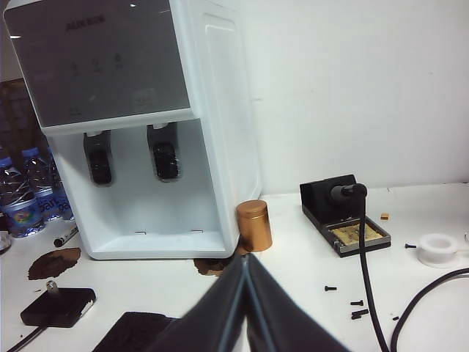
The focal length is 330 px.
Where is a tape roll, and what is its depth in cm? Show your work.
Pixel: (437, 249)
Edges: (438, 233), (438, 267)
Apparent span = 267 - 233 = 34 px
Physical span: about 4.5 cm
Depth = focal length * physical span / apparent span = 330 * 4.5 / 34 = 43.7 cm
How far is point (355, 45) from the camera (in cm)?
56.2
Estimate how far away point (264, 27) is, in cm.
58.3
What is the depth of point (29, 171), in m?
0.719
